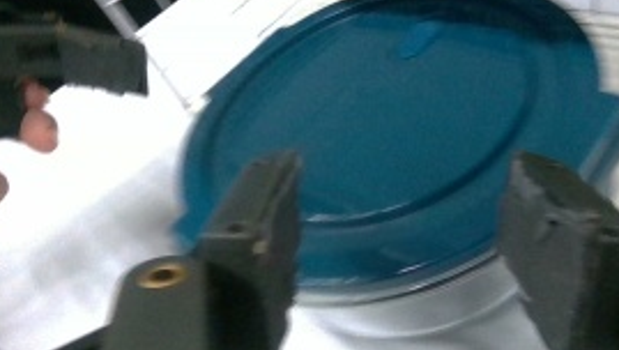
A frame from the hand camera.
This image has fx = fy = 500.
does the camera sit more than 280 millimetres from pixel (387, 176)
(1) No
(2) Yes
1

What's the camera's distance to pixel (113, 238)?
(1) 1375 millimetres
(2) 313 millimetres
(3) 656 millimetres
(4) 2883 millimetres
2

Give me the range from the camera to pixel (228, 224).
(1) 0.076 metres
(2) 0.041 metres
1

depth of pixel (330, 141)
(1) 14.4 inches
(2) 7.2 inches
2

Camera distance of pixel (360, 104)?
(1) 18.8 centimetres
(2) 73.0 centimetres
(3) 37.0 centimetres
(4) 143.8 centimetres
1

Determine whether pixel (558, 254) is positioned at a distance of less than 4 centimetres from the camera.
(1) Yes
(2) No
2

